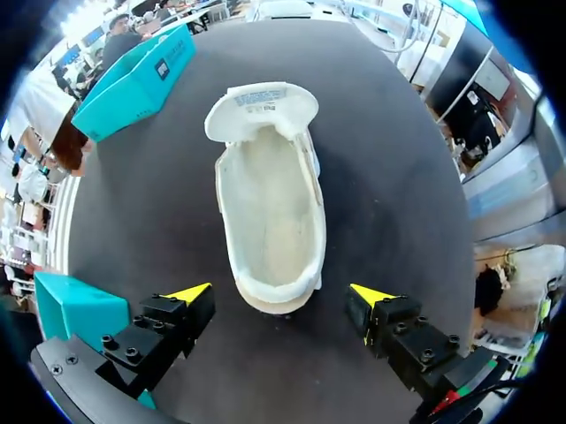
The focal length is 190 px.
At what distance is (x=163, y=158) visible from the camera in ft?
0.925

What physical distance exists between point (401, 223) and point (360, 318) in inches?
8.37

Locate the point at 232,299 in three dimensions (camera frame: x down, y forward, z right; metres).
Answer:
(0.106, 0.219, -0.063)

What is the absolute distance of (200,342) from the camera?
20.3cm

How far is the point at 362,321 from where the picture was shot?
7.3 centimetres

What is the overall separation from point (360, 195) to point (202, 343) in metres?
0.307

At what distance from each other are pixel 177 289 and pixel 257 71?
1.511 feet

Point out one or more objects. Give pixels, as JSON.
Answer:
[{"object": "shoe", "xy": [270, 203]}]

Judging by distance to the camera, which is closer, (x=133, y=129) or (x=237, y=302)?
(x=237, y=302)

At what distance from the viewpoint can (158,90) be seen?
0.295 meters

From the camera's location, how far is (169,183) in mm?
267

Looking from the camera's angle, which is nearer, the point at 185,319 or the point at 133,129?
the point at 185,319

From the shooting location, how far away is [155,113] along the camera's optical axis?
0.322m

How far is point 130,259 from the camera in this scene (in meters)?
0.237

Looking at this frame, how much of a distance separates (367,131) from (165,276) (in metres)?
0.400

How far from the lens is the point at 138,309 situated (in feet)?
0.703

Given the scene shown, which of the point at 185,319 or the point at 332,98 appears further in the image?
the point at 332,98

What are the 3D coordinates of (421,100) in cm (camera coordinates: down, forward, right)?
(-29.5, 30.2, 35.5)
